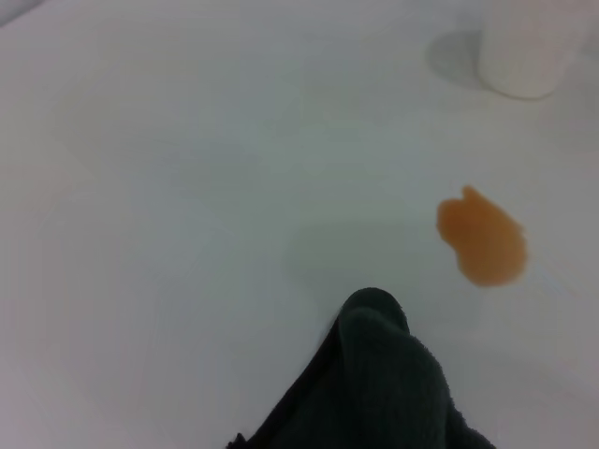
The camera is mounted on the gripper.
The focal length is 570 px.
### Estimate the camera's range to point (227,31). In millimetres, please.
398 millimetres

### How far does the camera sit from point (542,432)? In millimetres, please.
225 millimetres

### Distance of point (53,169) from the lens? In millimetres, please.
304 millimetres

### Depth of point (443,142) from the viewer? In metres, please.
0.33 metres

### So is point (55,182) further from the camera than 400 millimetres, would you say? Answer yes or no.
No

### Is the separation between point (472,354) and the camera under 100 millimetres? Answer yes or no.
No

